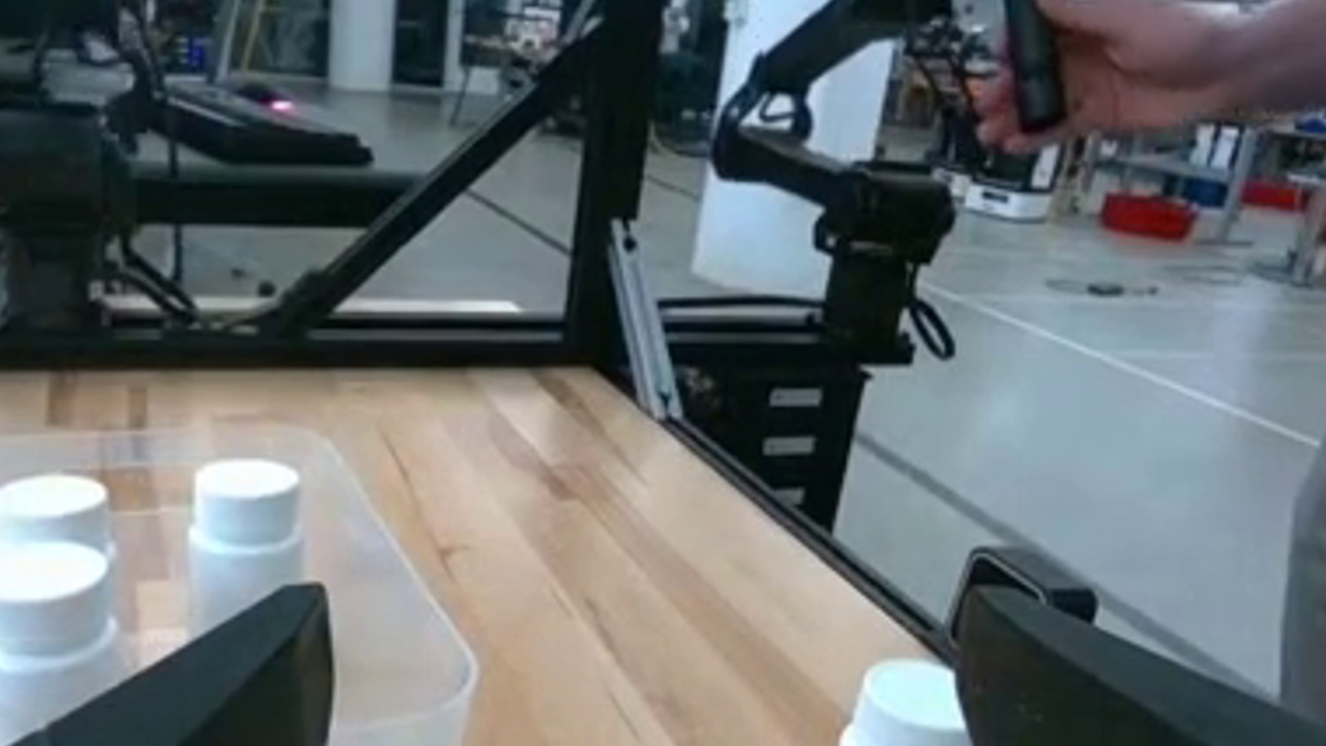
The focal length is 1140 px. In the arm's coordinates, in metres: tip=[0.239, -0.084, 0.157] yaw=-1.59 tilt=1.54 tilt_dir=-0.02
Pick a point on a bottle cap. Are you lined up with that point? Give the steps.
Bottle cap: pixel (54, 618)
Where the gripper would land if it went straight down: below the image
Gap right in the image ≈ -0.107 m
Gap up in the image ≈ 0.115 m
Image right, in the arm's axes = (cos(yaw), sin(yaw)) = (cos(-1.59), sin(-1.59)) = (-0.019, -1.000)
Image up, in the arm's axes = (-sin(yaw), cos(yaw)) = (1.000, -0.019)
Move = gap right × image right + gap up × image up = -0.107 × (-0.019, -1.000) + 0.115 × (1.000, -0.019) = (0.117, 0.105) m
New position = tip + move = (0.239, -0.084) + (0.117, 0.105) = (0.356, 0.021) m
Distance to move = √(0.117² + 0.105²) = 0.157 m
Lined up (within 0.02 m)? 0.157 ≥ 0.02, so no
